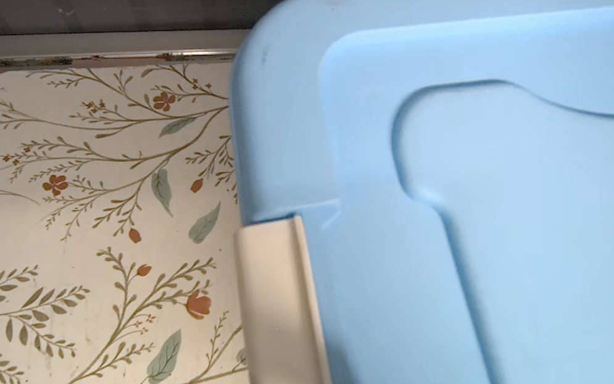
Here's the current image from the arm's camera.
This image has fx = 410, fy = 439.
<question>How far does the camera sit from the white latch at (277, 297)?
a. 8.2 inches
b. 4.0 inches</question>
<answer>b.</answer>
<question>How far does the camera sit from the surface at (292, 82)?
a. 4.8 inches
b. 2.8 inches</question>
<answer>a.</answer>
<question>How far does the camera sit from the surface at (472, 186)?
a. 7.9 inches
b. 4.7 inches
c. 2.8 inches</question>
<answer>b.</answer>
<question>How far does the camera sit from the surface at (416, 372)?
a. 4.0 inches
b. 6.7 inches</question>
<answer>a.</answer>
